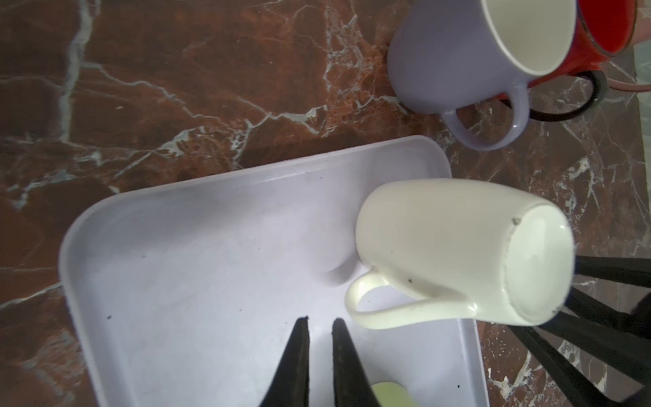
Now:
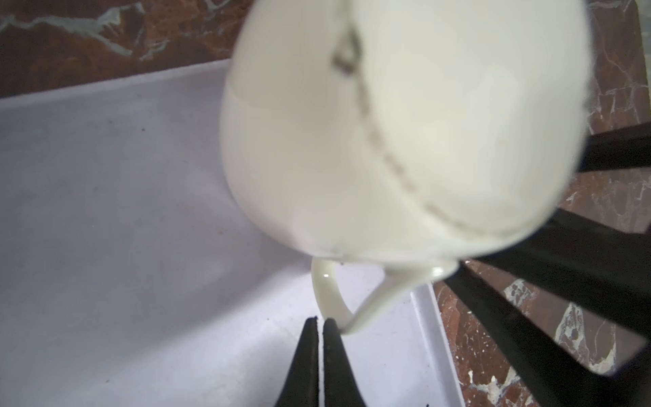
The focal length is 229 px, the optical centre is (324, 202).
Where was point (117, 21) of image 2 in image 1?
[314, 115]
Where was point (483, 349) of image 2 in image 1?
[500, 353]
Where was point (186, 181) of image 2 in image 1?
[337, 209]
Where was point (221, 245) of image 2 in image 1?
[350, 250]
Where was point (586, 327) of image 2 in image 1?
[581, 355]
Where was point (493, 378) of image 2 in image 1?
[506, 378]
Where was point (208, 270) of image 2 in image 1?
[341, 265]
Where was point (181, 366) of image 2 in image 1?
[321, 322]
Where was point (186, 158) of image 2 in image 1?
[339, 195]
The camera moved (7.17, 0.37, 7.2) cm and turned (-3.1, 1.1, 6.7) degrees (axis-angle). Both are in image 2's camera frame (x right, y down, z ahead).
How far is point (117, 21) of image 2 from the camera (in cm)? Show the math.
Same point in image 1: (314, 115)
Lens distortion: small, but non-square pixels can throw off triangulation
Estimated depth ≈ 10.0 cm
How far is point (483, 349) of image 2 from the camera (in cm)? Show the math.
Same point in image 1: (500, 353)
Lens distortion: small, but non-square pixels can throw off triangulation
Estimated depth ≈ 19.0 cm
